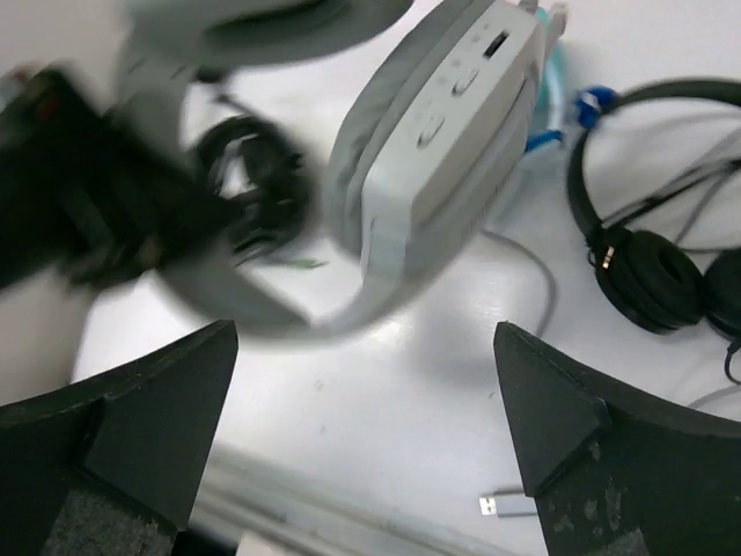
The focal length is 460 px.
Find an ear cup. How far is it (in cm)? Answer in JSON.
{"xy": [721, 280], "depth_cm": 27.1}
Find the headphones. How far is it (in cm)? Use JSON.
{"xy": [650, 278], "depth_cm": 27.1}
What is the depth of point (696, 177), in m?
0.33
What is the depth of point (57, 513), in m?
0.07
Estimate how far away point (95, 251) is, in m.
0.20
